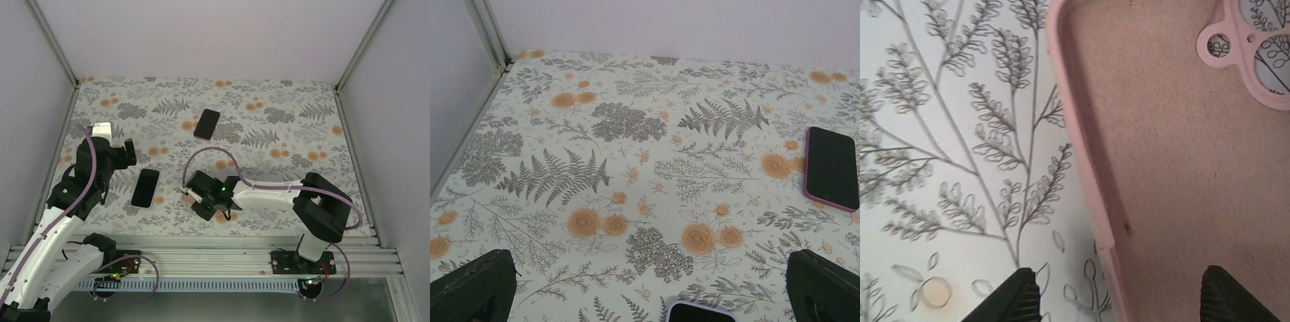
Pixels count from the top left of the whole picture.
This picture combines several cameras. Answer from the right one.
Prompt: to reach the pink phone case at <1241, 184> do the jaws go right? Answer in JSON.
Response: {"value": true}

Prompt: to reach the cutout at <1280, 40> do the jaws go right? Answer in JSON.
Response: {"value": true}

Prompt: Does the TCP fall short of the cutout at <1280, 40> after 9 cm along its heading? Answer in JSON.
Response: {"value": false}

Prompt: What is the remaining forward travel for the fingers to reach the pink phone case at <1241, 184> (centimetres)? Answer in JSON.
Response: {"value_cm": 2.7}

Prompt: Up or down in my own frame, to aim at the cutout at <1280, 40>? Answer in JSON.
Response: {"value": "up"}

